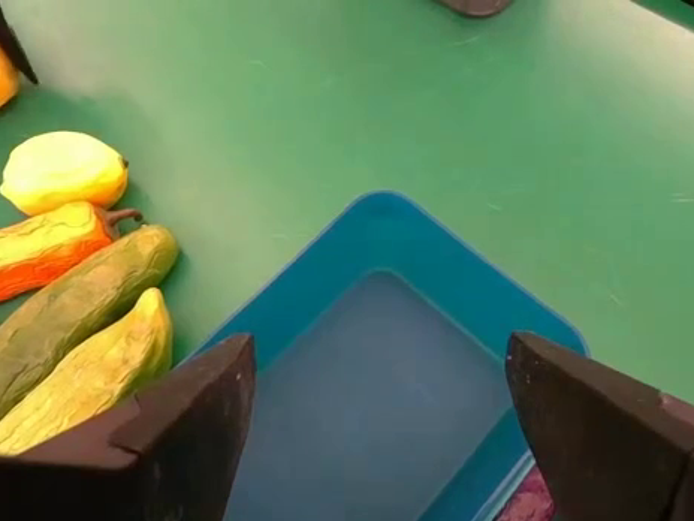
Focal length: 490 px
Prompt: Give me the fingertip distance to the blue basket at (x=374, y=373). Give it in cm. No need to be exact. Just the number.
Response: 16

